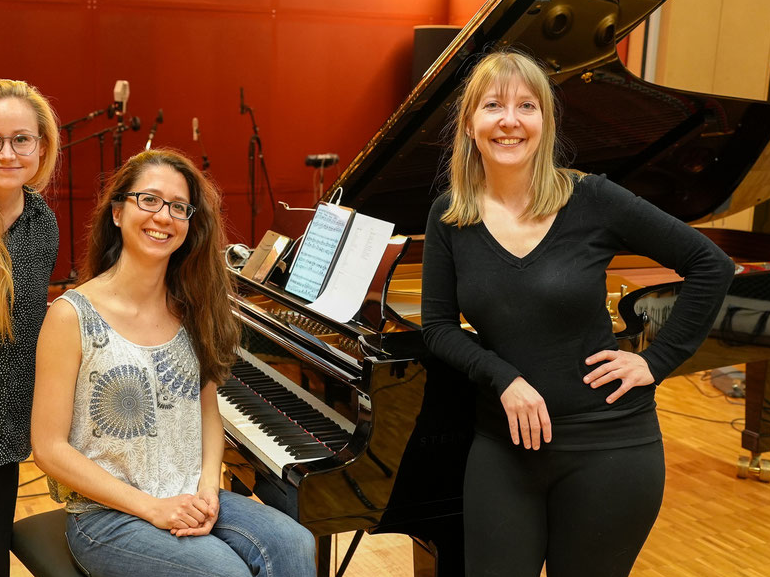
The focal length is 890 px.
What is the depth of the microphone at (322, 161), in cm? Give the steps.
Opposite edges: (304, 162), (339, 159)
Physical size across the view ≈ 27.0 cm
Size in the image = √((339 − 304)² + (162 − 159)²) = 35 px
Depth = focal length × physical size ÷ size in the image = 890 × 27.0 ÷ 35 = 686.6 cm
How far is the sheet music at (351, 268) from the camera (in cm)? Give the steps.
Opposite edges: (379, 219), (329, 318)
Physical size across the view ≈ 29.0 cm
Size in the image = √((379 − 329)² + (318 − 219)²) = 111 px
Depth = focal length × physical size ÷ size in the image = 890 × 29.0 ÷ 111 = 232.5 cm
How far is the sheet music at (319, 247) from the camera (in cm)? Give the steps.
Opposite edges: (336, 204), (299, 297)
Physical size across the view ≈ 28.0 cm
Size in the image = √((336 − 299)² + (297 − 204)²) = 100 px
Depth = focal length × physical size ÷ size in the image = 890 × 28.0 ÷ 100 = 249.2 cm
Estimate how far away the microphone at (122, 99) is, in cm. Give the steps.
Opposite edges: (126, 80), (119, 113)
Physical size across the view ≈ 22.6 cm
Size in the image = √((126 − 119)² + (113 − 80)²) = 34 px
Depth = focal length × physical size ÷ size in the image = 890 × 22.6 ÷ 34 = 591.6 cm
